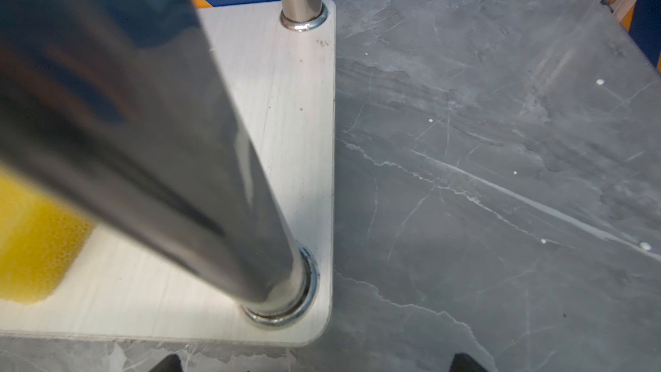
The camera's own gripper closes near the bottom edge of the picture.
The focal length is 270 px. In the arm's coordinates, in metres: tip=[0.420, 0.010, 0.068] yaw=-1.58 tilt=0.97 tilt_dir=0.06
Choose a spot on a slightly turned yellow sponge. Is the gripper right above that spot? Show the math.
Slightly turned yellow sponge: pixel (12, 239)
Spot straight below the gripper: (323, 368)
Offset right in the image ≈ -0.098 m
Offset up in the image ≈ 0.037 m
Image right, in the arm's axes = (cos(yaw), sin(yaw)) = (cos(-1.58), sin(-1.58)) = (-0.009, -1.000)
Image up, in the arm's axes = (-sin(yaw), cos(yaw)) = (1.000, -0.009)
Move = offset right × image right + offset up × image up = -0.098 × (-0.009, -1.000) + 0.037 × (1.000, -0.009) = (0.038, 0.098) m
Target = tip + move = (0.420, 0.010) + (0.038, 0.098) = (0.458, 0.108) m
Length of the move = √(0.038² + 0.098²) = 0.105 m
Lined up (within 0.02 m)? 0.105 ≥ 0.02, so no
